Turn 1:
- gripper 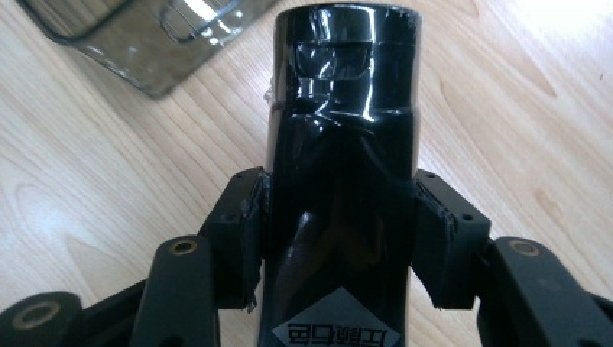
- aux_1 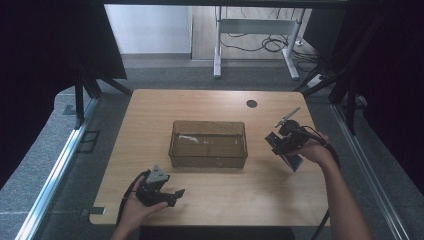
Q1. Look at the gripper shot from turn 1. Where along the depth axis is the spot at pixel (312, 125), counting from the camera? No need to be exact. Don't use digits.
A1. Seven centimetres.

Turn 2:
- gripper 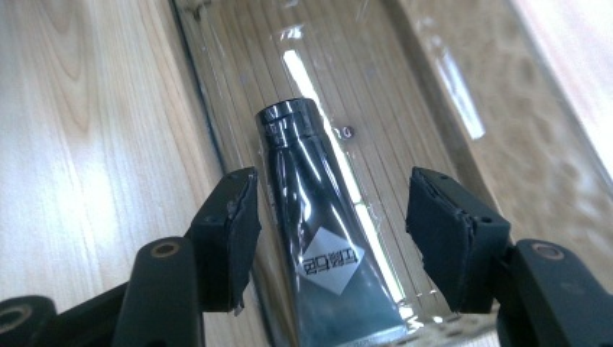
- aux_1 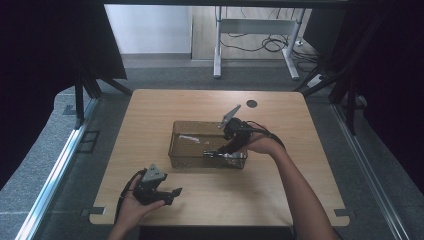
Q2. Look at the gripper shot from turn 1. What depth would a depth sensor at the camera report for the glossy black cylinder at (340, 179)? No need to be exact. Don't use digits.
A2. Seven centimetres.

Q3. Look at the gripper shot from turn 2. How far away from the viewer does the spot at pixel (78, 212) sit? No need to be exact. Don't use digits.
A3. Twenty centimetres.

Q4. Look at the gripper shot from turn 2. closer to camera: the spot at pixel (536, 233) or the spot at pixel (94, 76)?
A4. The spot at pixel (536, 233).

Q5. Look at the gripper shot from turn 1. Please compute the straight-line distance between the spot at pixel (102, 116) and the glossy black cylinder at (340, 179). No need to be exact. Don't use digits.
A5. Eighteen centimetres.

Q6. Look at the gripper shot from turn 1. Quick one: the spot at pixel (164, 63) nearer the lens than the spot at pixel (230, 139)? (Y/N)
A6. Y.

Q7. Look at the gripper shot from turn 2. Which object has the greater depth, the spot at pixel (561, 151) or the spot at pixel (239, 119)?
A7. The spot at pixel (239, 119).

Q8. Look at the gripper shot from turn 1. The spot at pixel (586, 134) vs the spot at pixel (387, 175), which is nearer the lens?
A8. The spot at pixel (387, 175).

